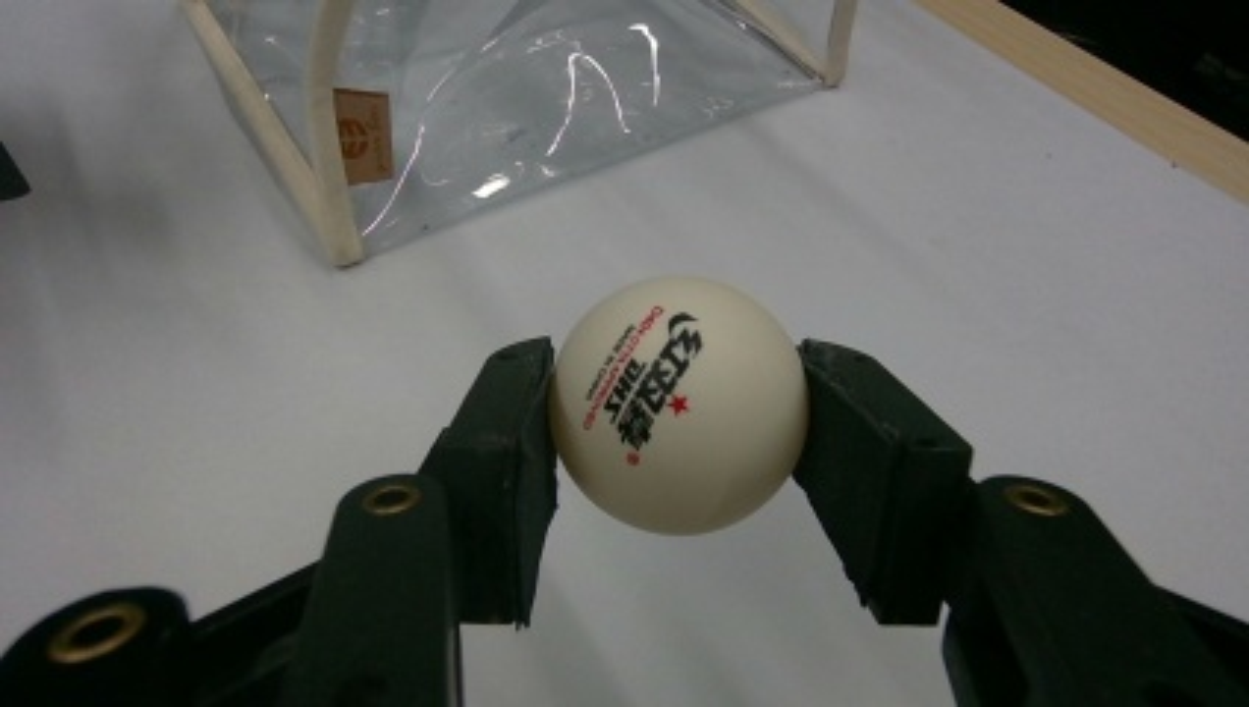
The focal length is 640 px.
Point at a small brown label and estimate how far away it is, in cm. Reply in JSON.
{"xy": [363, 134], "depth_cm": 21.4}
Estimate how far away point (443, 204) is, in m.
0.249
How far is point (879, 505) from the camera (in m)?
0.073
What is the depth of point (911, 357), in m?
0.221
